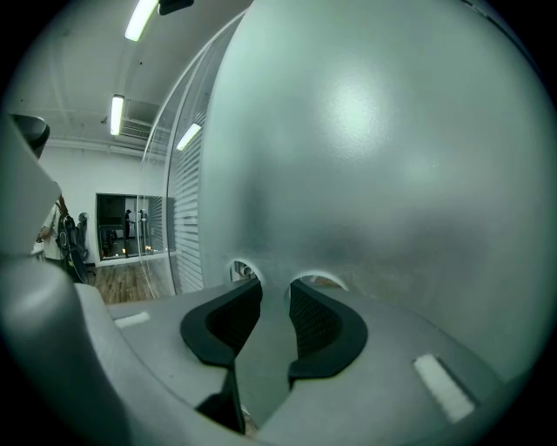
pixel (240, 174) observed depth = 154 mm
